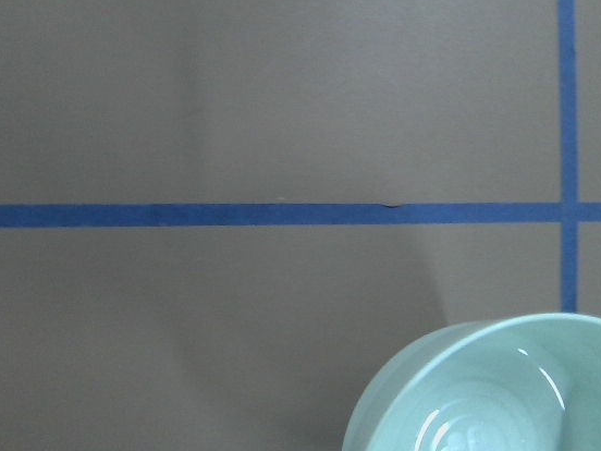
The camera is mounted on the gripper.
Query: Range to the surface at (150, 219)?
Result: 0.223 metres
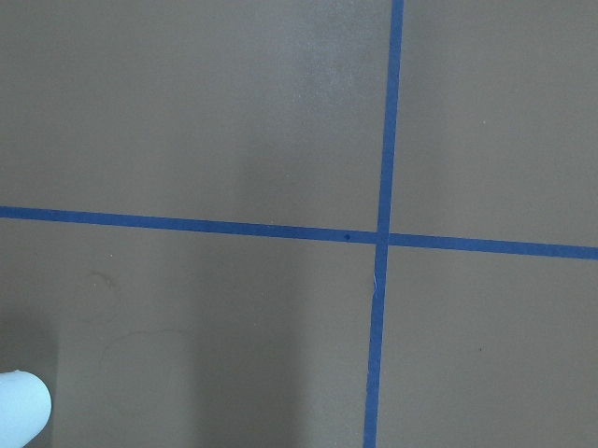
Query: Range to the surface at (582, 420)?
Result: 0.340 metres
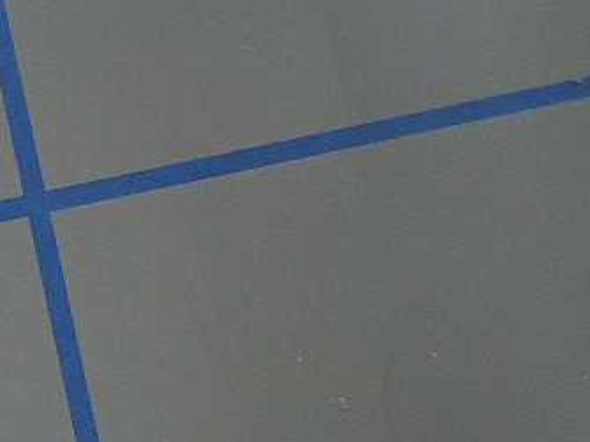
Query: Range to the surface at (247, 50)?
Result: 0.392 metres
